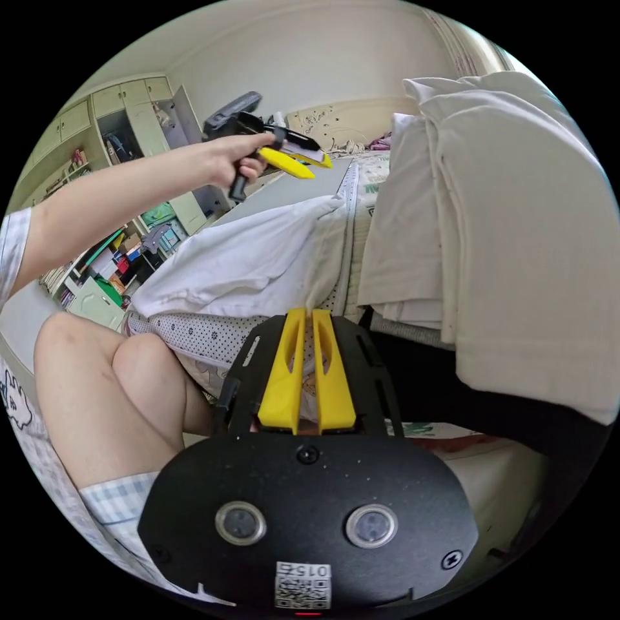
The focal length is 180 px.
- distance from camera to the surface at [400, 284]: 11.9 cm
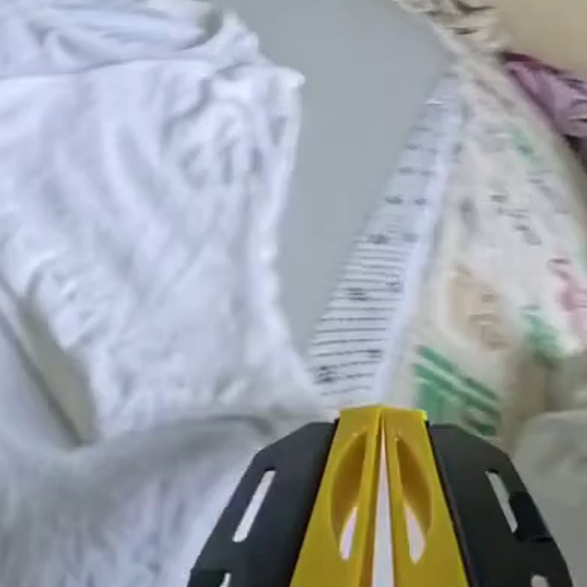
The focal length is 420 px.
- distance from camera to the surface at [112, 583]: 14.8 cm
